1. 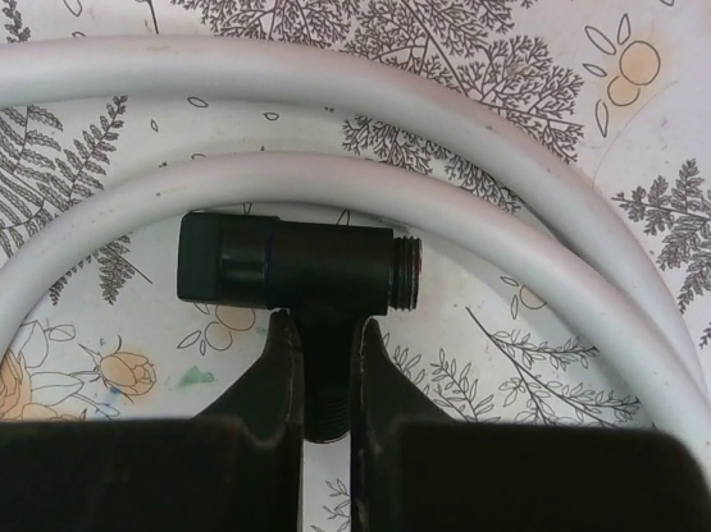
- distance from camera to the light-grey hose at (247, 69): 0.129 m
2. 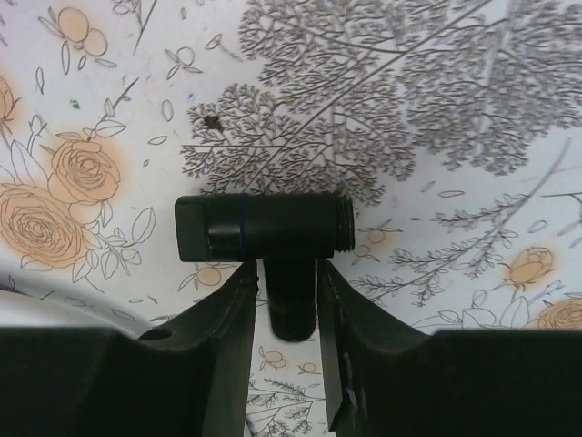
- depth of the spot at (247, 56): 0.115 m
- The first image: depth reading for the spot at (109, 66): 0.127 m
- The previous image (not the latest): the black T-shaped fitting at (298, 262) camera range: 0.132 m
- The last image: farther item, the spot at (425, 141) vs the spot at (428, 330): the spot at (428, 330)
